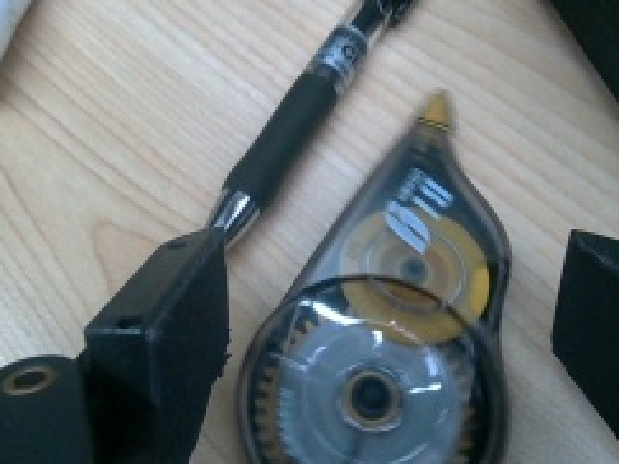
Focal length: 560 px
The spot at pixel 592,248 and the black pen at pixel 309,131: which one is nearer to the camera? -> Should be the spot at pixel 592,248.
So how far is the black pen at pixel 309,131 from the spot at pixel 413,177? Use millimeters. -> Roughly 31 mm in a straight line.
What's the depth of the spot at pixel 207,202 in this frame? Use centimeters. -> It's about 13.3 cm away.
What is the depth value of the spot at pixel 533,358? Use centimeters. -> It's roughly 11.6 cm from the lens.
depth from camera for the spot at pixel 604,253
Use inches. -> Somewhere near 3.3 in.
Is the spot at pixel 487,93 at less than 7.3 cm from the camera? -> No.
